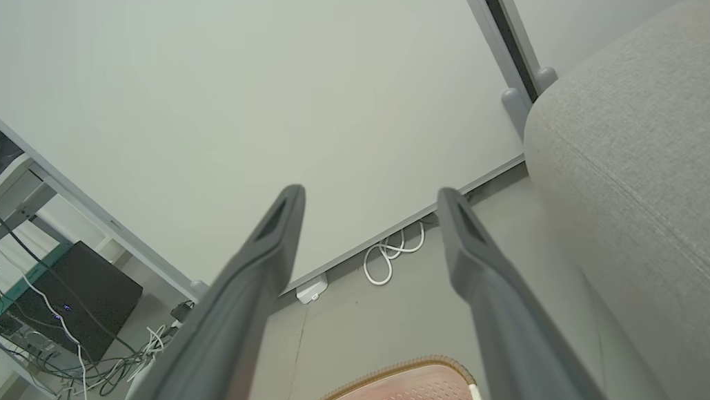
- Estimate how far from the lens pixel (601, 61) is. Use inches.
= 14.7
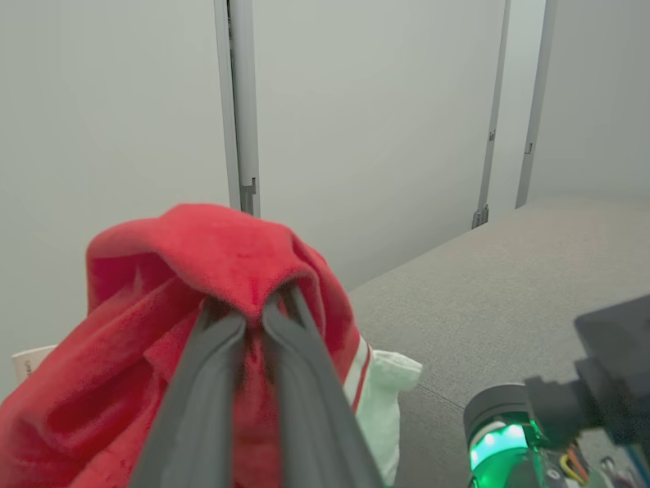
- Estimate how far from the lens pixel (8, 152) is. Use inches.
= 18.6
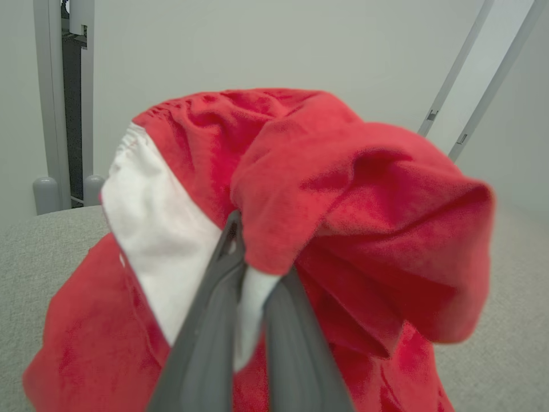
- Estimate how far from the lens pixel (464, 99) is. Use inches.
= 38.2
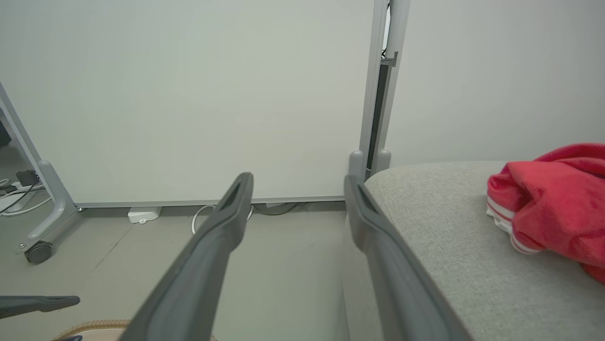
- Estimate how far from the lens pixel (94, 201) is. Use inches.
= 30.1
